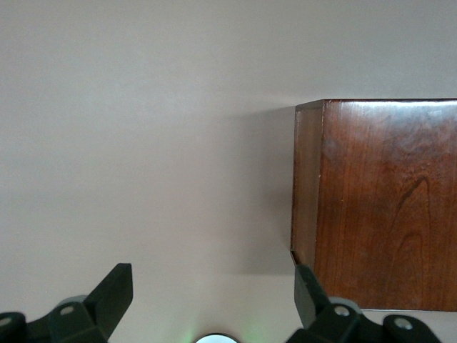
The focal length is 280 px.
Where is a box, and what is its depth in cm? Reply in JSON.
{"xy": [378, 204], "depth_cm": 42.3}
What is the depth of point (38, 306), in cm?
72.4
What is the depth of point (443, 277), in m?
0.442
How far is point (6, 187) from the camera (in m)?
0.664
